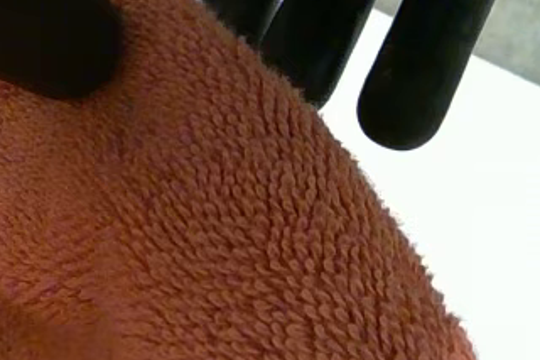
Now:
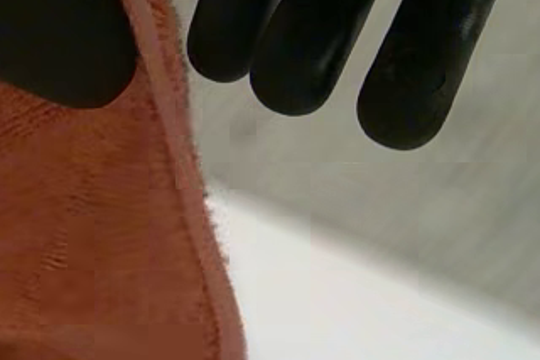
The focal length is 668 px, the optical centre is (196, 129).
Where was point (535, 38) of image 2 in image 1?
out of view
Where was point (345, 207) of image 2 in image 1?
out of view
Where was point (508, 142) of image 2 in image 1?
out of view
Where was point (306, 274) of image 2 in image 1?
[523, 139]
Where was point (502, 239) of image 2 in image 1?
out of view
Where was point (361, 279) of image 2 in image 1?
out of view
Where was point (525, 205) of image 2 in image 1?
out of view
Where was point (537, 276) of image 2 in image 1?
out of view
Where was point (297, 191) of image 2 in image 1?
[498, 46]
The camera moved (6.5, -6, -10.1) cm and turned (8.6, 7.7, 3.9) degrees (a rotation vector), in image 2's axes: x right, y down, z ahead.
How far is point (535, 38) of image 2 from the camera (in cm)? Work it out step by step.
Match in image 1: out of view, so can't triangulate
Estimated depth ≈ 58.1 cm
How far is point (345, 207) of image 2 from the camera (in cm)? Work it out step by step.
Match in image 1: out of view, so can't triangulate
Estimated depth ≈ 65.9 cm
